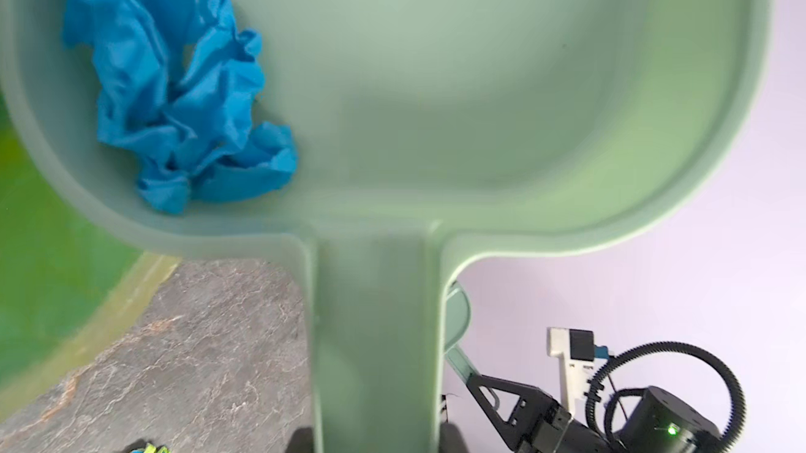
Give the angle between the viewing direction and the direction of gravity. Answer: about 61°
